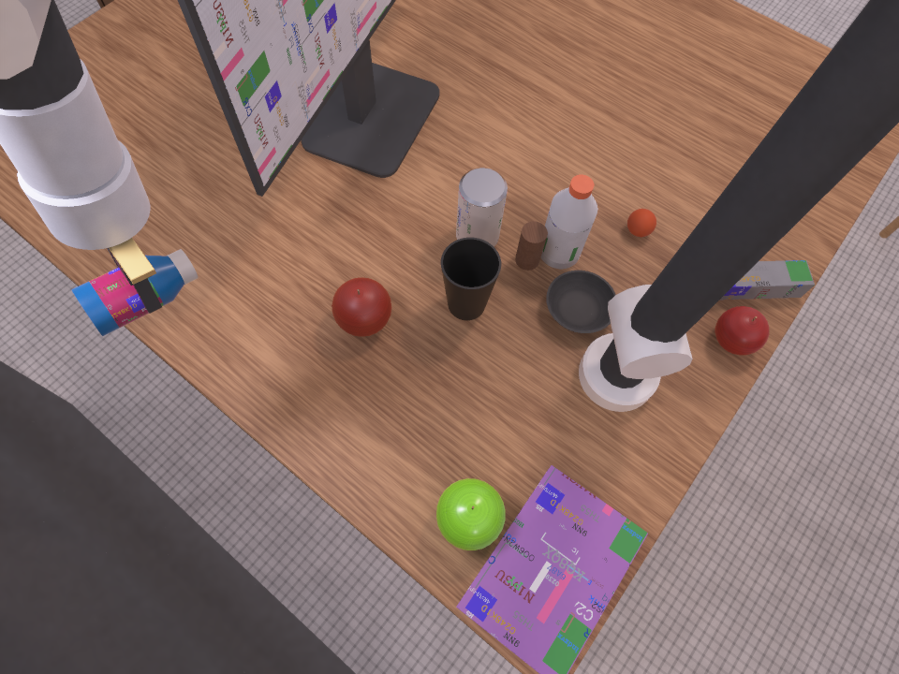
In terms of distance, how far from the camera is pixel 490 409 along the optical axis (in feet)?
2.73

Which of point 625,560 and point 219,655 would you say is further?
point 219,655

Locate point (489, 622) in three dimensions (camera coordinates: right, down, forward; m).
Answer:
(0.045, 0.326, 0.705)

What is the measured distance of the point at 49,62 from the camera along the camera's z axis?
33.8cm

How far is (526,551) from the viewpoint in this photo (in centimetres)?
73.8

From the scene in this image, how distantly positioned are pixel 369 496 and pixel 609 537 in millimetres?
299

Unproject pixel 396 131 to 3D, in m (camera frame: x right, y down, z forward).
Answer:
(-0.087, -0.339, 1.019)

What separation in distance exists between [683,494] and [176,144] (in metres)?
0.93

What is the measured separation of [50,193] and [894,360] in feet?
7.08

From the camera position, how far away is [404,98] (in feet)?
3.45

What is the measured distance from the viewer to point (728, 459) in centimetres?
171.0

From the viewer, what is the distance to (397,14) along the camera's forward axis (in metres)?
1.15

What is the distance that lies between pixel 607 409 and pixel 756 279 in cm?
29.2

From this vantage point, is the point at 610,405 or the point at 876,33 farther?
the point at 610,405

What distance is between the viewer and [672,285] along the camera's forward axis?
60.4 cm

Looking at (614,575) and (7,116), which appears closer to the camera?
(7,116)

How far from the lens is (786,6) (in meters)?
2.50

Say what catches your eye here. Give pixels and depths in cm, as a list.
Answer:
- cup (469, 271): 87.3 cm
- bottle (569, 223): 82.7 cm
